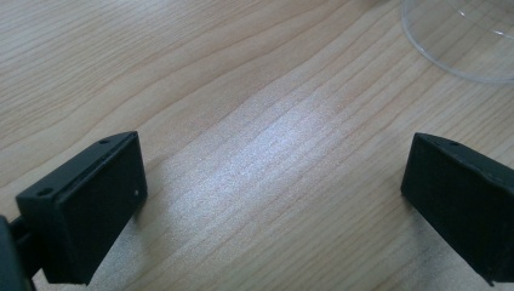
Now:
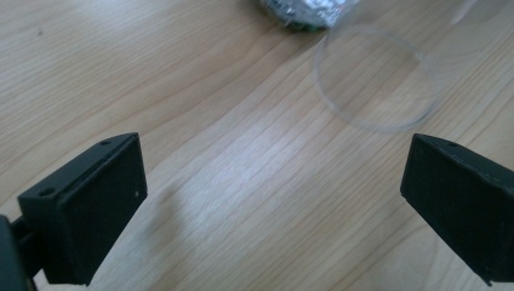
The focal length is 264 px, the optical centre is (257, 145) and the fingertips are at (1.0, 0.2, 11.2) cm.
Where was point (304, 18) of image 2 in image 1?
out of view
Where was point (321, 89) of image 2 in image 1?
[413, 37]
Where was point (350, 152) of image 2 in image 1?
[450, 102]
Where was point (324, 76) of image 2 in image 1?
[414, 25]
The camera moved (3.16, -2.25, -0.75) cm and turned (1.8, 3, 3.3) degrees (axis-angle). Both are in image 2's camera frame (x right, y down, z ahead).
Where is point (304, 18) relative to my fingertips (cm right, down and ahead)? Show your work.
Same point in image 1: out of view, so can't triangulate
Depth by eye ≈ 14.5 cm
Right of the camera = (x − centre x) × depth ÷ focal length = (304 − 257) × 14.5 ÷ 264 = 2.6 cm
Down from the camera = (y − centre y) × depth ÷ focal length = (18 − 145) × 14.5 ÷ 264 = -7.0 cm
Offset = (right, down, depth) − fingertips = (2.6, -7.0, 14.5) − (1.0, 0.2, 11.2) = (1.6, -7.2, 3.3) cm
If I closed now, would that point be between the fingertips? no
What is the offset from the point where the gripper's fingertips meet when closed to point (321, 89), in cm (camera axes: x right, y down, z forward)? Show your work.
Same point in image 1: (413, 37)
Lens distortion: small
With the camera's turn undone = (413, 37) rotated by (-1.8, -3, -3.3) degrees = (387, 41)
Parallax in x = 387 − 321 = 66 px
Pixels from centre = 387 − 257 = 130 px
Depth = (focal length × move right − pixels from centre × move ahead) ÷ parallax = (264 × 3.16 − 130 × (-0.75)) ÷ 66 = (834.24 − (-97.5)) ÷ 66 = 931.74 ÷ 66 = 14.1 cm
Right of the camera = (x − centre x) × depth ÷ focal length = (321 − 257) × 14.1 ÷ 264 = 3.4 cm
Down from the camera = (y − centre y) × depth ÷ focal length = (89 − 145) × 14.1 ÷ 264 = -3.0 cm
Offset = (right, down, depth) − fingertips = (3.4, -3.0, 14.1) − (1.0, 0.2, 11.2) = (2.4, -3.2, 2.9) cm
If I closed now, would that point be between the fingertips? no
